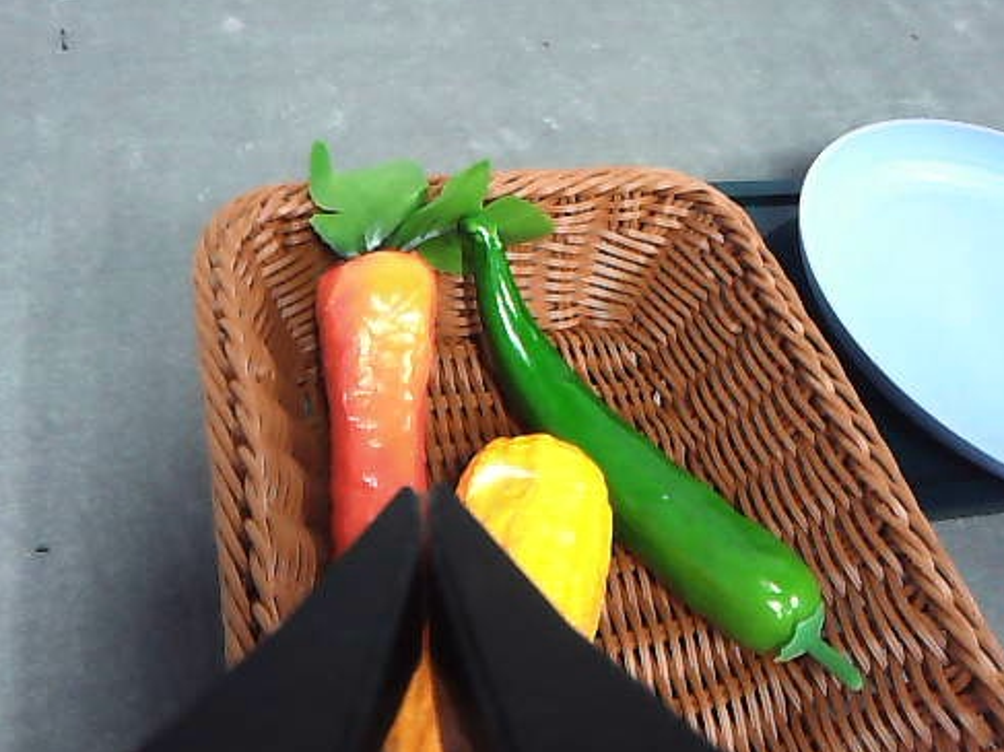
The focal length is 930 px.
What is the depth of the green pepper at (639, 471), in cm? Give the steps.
Real size: about 14.8 cm
Opposite edges: (477, 295), (807, 654)
Apparent size = sqrt((807 - 477)^2 + (654 - 295)^2) = 488 px
Depth = focal length * real size / apparent size = 930 * 14.8 / 488 = 28.2 cm
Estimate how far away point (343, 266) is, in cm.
29.4
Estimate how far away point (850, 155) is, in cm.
44.3
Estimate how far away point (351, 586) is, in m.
0.095
